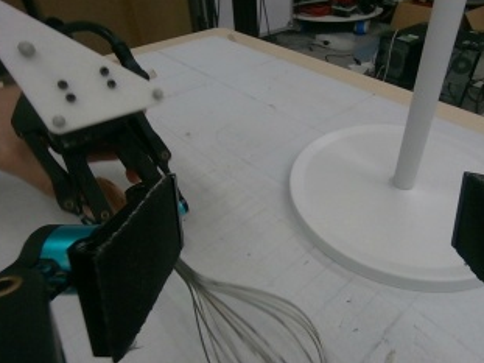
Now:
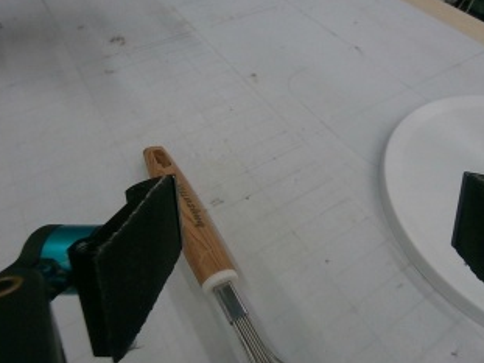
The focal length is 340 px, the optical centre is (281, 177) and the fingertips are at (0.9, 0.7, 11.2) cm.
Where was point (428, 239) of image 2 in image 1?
[327, 228]
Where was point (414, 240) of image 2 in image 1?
[314, 228]
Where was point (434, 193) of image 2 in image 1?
[330, 195]
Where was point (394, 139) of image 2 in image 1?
[297, 162]
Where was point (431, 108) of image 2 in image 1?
[327, 137]
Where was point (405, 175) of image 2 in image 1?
[306, 185]
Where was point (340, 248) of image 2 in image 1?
[258, 244]
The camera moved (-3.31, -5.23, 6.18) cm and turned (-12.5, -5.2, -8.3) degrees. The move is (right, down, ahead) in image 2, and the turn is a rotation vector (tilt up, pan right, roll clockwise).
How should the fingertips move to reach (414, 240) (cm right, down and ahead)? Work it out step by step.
Same point in image 1: (314, 228)
Lens distortion: small
With the camera's turn undone = (314, 228) rotated by (12.5, 5.2, 8.3) degrees = (343, 160)
Parallax in y = 160 − 240 = -80 px
Pixels from centre = 160 − 177 = -17 px
Depth = (focal length × move down − pixels from centre × move ahead) / parallax = (340 × (-5.23) − (-17) × 6.18) / (-80) = (-1778.2 − (-105.06)) / (-80) = -1673.14 / (-80) = 20.9 cm
Right of the camera = (x − centre x) × depth / focal length = (414 − 281) × 20.9 / 340 = 8.2 cm
Down from the camera = (y − centre y) × depth / focal length = (240 − 177) × 20.9 / 340 = 3.9 cm
Offset = (right, down, depth) − fingertips = (8.2, 3.9, 20.9) − (0.9, 0.7, 11.2) = (7.3, 3.2, 9.7) cm
Between the fingers? no
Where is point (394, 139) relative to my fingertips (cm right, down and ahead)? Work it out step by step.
Same point in image 1: (297, 162)
Lens distortion: small
With the camera's turn undone = (297, 162) rotated by (12.5, 5.2, 8.3) degrees = (337, 90)
Parallax in x = 337 − 394 = -57 px
Pixels from centre = 337 − 281 = 56 px
Depth = (focal length × move right − pixels from centre × move ahead) / parallax = (340 × (-3.31) − 56 × 6.18) / (-57) = (-1125.4 − 346.08) / (-57) = -1471.48 / (-57) = 25.8 cm
Right of the camera = (x − centre x) × depth / focal length = (394 − 281) × 25.8 / 340 = 8.6 cm
Down from the camera = (y − centre y) × depth / focal length = (139 − 177) × 25.8 / 340 = -2.9 cm
Offset = (right, down, depth) − fingertips = (8.6, -2.9, 25.8) − (0.9, 0.7, 11.2) = (7.7, -3.6, 14.6) cm
Between the fingers? no
